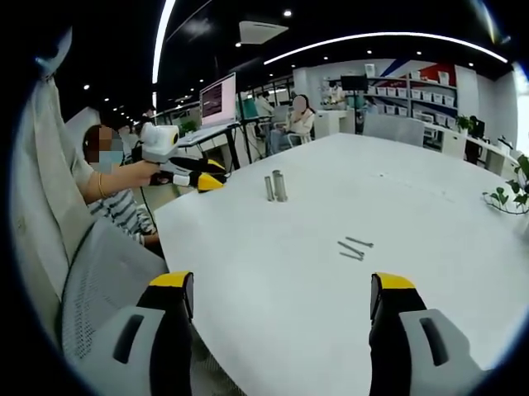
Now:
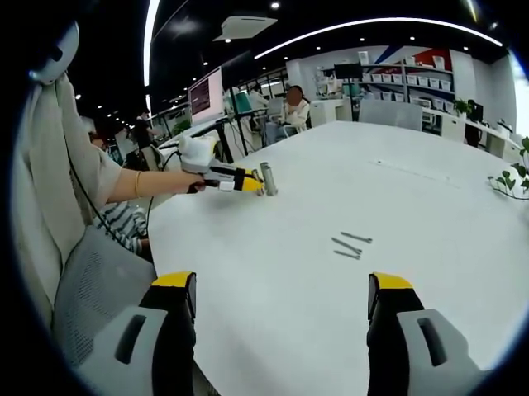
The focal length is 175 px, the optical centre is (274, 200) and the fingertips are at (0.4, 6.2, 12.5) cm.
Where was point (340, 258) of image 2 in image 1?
[344, 260]
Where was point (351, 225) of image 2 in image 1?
[355, 230]
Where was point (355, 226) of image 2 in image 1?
[358, 231]
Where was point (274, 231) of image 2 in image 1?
[284, 234]
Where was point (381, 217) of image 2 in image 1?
[382, 225]
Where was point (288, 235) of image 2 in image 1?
[297, 238]
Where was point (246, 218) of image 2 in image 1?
[255, 220]
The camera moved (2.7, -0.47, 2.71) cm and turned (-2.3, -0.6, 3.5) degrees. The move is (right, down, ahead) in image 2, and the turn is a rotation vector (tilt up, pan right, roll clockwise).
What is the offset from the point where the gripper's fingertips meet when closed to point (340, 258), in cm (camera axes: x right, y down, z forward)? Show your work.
Same point in image 1: (344, 260)
Lens distortion: too large to triangulate
Depth by eye ≈ 22.1 cm
Right of the camera ≈ 9.1 cm
Down from the camera ≈ 8.1 cm
Offset = (right, down, depth) - fingertips = (9.1, 8.1, 22.1) - (0.4, 6.2, 12.5) = (8.7, 1.9, 9.6) cm
Between the fingers? no
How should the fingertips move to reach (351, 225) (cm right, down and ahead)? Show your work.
Same point in image 1: (355, 230)
Lens distortion: small
Corrected for the turn = (355, 230) rotated by (2.3, 0.6, -3.5) degrees = (358, 218)
Disparity in x = 358 - 351 = 7 px, too small to triangulate
Depth by eye ≈ 26.8 cm
Right of the camera ≈ 12.7 cm
Down from the camera ≈ 4.2 cm
Offset = (right, down, depth) - fingertips = (12.7, 4.2, 26.8) - (0.4, 6.2, 12.5) = (12.3, -2.0, 14.3) cm
Between the fingers? no
